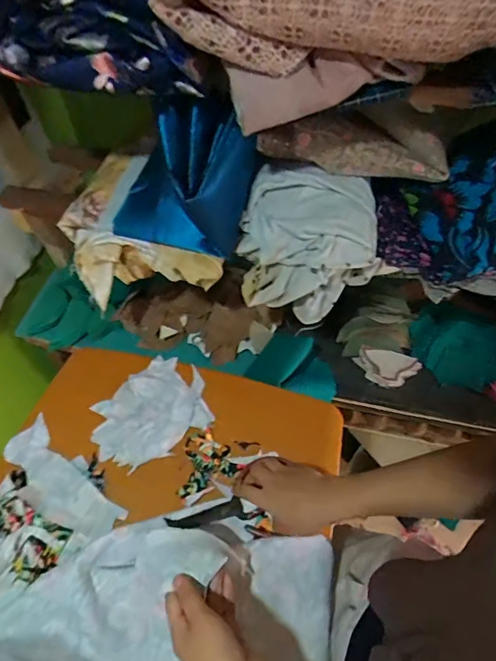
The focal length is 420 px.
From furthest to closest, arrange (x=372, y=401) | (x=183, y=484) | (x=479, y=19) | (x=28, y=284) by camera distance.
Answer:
(x=28, y=284) → (x=372, y=401) → (x=183, y=484) → (x=479, y=19)

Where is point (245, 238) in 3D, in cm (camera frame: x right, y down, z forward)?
(-0.4, -13.2, 59.9)

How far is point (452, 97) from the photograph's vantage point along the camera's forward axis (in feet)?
1.475

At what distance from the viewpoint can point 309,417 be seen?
2.046 ft

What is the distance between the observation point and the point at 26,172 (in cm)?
78.7

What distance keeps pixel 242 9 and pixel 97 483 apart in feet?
1.897

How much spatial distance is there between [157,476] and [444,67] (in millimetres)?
597

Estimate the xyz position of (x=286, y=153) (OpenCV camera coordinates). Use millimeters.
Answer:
(52, -239, 566)

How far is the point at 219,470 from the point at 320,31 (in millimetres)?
525

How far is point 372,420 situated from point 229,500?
49.8cm

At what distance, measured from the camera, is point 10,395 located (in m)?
0.939

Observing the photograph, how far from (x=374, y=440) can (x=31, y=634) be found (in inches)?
35.89

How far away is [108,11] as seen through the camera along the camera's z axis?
0.434 metres

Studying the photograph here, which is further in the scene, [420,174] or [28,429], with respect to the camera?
[28,429]

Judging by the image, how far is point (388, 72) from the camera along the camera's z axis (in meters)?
0.421

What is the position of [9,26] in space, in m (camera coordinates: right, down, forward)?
(-0.249, -0.318, 0.438)

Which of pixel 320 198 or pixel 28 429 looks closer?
pixel 320 198

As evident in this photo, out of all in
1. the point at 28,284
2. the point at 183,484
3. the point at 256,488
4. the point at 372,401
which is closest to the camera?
the point at 256,488

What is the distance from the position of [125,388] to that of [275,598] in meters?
0.364

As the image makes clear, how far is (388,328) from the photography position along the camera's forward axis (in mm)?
774

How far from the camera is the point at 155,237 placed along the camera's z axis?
0.597m

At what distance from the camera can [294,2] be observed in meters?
0.353

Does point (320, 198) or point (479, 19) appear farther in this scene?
point (320, 198)
